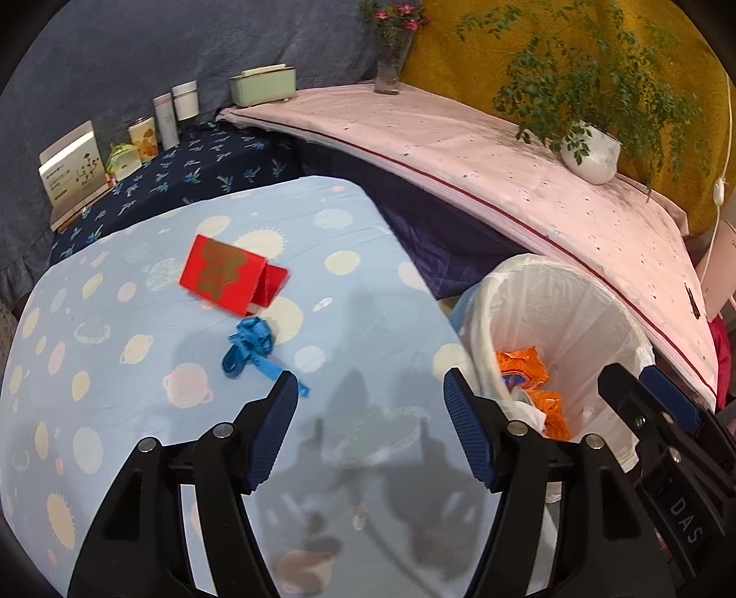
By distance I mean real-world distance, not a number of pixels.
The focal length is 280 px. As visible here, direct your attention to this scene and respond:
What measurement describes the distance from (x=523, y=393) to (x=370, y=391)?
242mm

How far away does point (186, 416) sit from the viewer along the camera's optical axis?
172 mm

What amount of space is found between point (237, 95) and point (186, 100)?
174 mm

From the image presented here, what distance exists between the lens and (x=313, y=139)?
50.3 centimetres

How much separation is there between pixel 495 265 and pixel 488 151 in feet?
0.78

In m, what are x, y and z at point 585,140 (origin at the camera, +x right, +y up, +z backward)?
(0.491, 0.358, -0.423)

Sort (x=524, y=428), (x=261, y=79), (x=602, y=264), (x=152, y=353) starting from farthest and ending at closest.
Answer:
(x=261, y=79) → (x=602, y=264) → (x=152, y=353) → (x=524, y=428)

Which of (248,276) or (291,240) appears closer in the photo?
(248,276)

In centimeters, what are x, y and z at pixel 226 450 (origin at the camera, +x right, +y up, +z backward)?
(-4.0, -4.3, -6.4)

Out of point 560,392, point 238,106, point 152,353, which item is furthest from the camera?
point 238,106

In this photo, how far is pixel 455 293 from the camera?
2.298ft

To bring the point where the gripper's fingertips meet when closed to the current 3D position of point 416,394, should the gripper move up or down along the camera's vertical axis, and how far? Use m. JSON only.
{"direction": "down", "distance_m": 0.037}

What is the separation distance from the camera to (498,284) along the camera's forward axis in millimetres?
262

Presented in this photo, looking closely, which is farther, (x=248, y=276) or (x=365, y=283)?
(x=365, y=283)

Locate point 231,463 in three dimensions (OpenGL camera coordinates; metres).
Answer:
(-0.039, -0.046, -0.062)

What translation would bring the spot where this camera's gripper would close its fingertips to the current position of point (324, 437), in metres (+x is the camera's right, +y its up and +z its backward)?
(-0.031, -0.061, -0.046)

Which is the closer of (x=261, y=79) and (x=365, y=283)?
(x=365, y=283)

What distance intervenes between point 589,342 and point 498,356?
0.488ft

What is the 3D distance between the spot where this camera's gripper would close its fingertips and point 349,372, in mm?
85

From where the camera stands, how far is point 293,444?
172 millimetres

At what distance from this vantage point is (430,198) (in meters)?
0.56

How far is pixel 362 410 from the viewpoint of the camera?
7.54 inches

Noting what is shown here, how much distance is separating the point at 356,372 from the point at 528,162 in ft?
1.82

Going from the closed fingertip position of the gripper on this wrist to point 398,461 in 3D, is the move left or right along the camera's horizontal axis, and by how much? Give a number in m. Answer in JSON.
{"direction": "right", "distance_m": 0.020}

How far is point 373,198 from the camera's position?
0.68m

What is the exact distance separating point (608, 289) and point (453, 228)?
1.155 feet

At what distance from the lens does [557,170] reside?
0.49m
